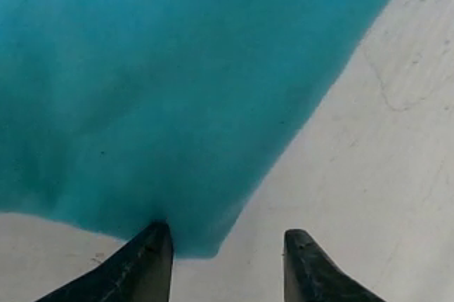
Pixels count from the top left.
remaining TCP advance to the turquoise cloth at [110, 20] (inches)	1.7
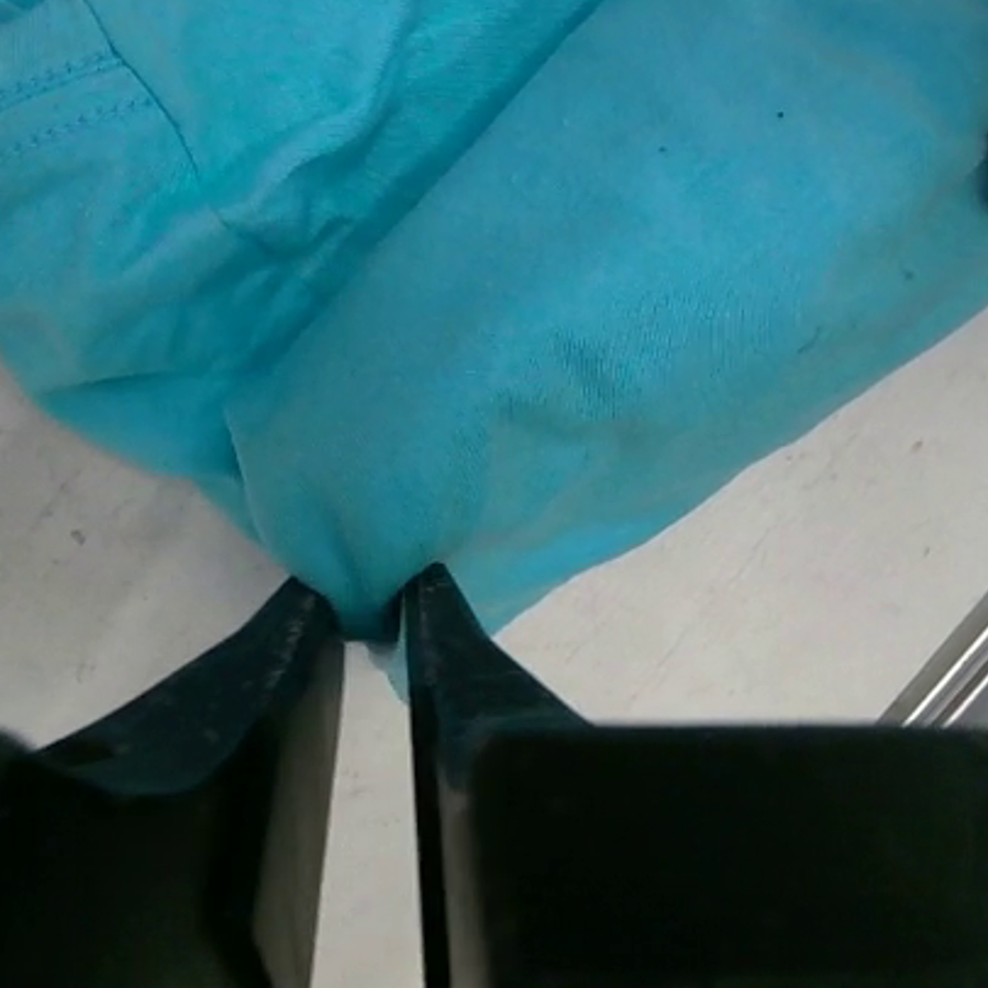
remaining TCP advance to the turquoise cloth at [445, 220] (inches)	1.6
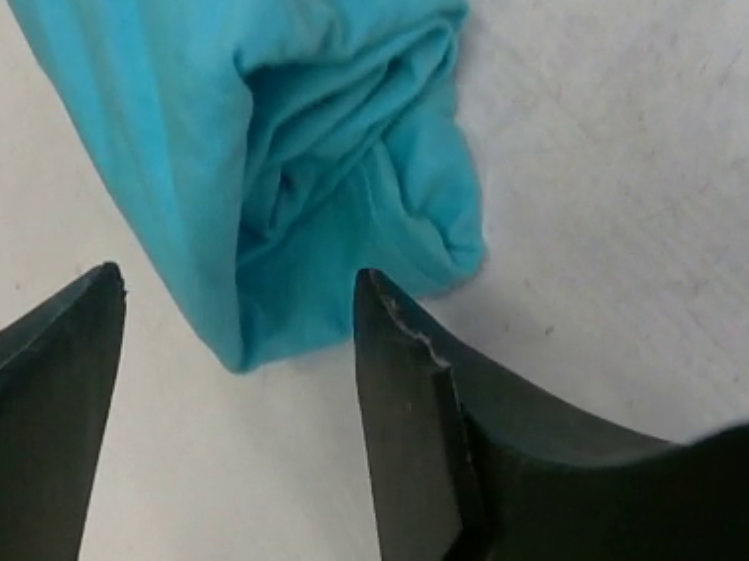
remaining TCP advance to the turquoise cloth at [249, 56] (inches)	1.6
